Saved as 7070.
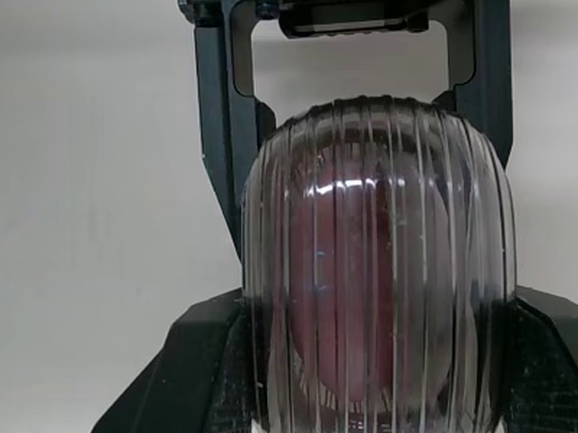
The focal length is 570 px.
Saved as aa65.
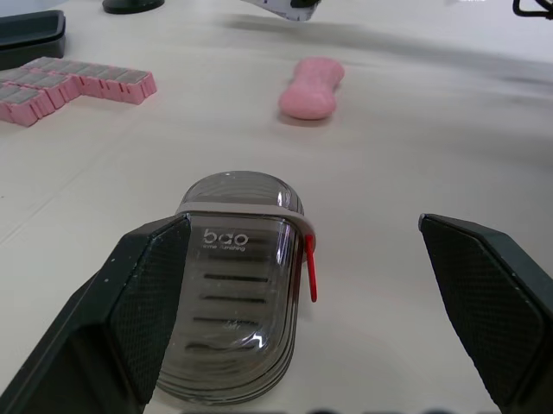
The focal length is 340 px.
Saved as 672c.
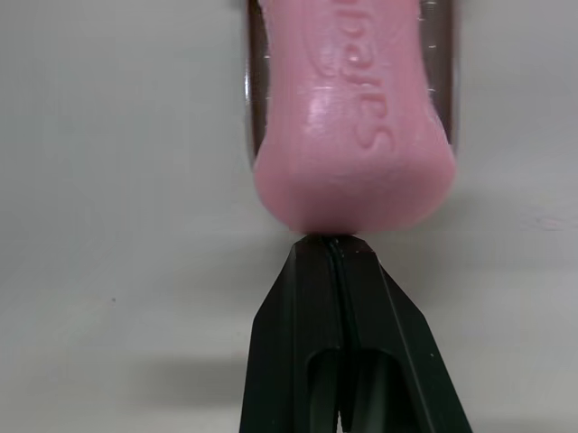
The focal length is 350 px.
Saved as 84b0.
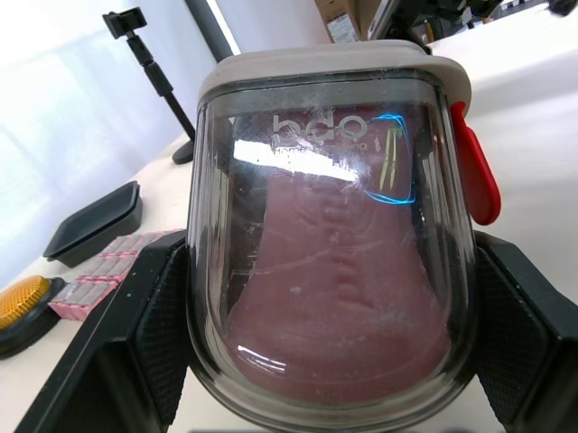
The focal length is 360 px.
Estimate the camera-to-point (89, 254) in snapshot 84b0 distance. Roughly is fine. around 0.43 m
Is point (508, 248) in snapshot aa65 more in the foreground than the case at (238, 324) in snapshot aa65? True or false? true
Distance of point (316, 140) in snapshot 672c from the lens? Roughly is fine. around 0.07 m
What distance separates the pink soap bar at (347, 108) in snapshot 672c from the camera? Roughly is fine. around 0.07 m
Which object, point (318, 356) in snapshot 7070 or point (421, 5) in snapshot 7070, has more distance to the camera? point (421, 5) in snapshot 7070
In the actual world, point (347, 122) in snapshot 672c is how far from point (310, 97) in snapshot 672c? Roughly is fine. around 0.01 m
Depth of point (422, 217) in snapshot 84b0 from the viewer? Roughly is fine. around 0.08 m
